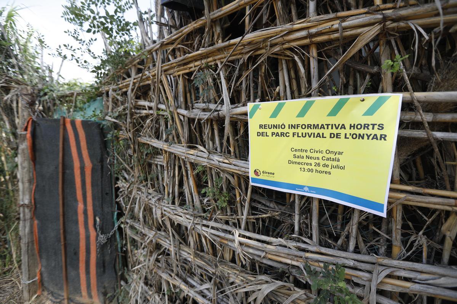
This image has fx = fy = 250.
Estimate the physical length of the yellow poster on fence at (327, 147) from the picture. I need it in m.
0.416
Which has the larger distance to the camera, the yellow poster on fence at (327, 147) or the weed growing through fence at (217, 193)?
weed growing through fence
